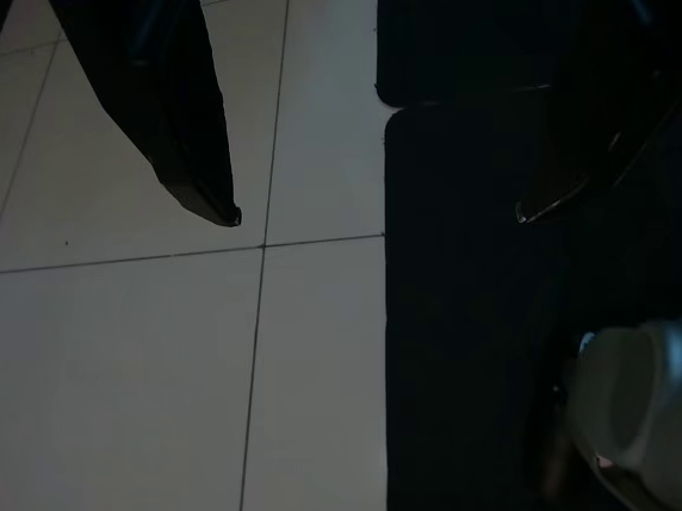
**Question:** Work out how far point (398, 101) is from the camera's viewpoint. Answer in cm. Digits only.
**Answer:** 47.6

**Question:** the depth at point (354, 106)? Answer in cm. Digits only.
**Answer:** 49.4

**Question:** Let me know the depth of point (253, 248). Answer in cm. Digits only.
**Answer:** 46.2

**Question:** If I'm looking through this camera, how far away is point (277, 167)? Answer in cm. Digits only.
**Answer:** 49.3

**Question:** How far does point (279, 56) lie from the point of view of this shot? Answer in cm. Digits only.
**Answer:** 56.9

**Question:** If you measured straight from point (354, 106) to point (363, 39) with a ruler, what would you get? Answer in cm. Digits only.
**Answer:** 9.8

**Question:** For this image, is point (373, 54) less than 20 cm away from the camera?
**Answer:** nope

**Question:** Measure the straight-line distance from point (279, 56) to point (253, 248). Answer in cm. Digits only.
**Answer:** 25.5

